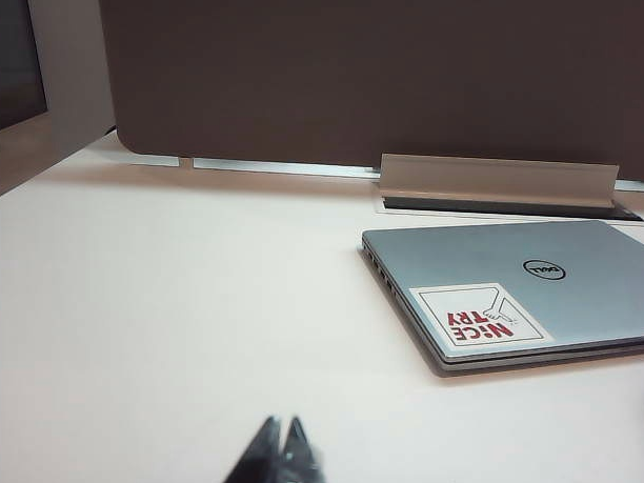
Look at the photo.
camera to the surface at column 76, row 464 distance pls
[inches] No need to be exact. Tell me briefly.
Maybe 11 in.

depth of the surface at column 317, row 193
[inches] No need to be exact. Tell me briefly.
It's roughly 29 in from the lens.

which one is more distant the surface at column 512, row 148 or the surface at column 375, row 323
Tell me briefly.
Looks like the surface at column 512, row 148.

